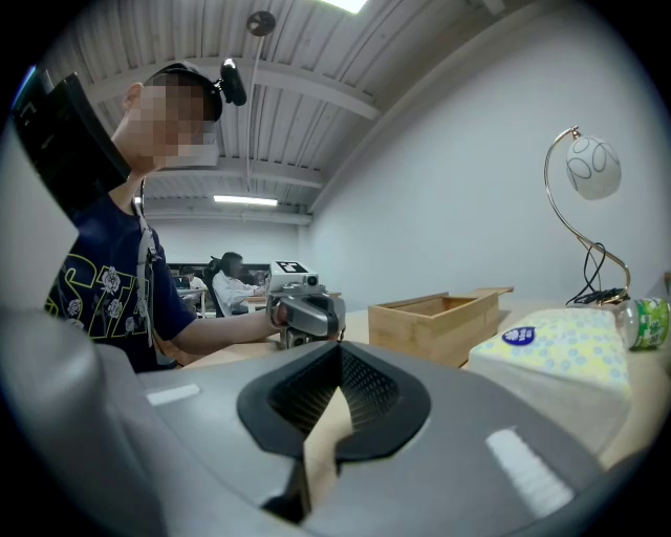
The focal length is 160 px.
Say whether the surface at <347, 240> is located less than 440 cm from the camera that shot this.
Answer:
Yes
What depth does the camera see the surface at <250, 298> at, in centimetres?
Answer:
110.5
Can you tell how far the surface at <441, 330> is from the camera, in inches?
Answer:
5.4
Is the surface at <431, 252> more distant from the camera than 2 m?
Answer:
No
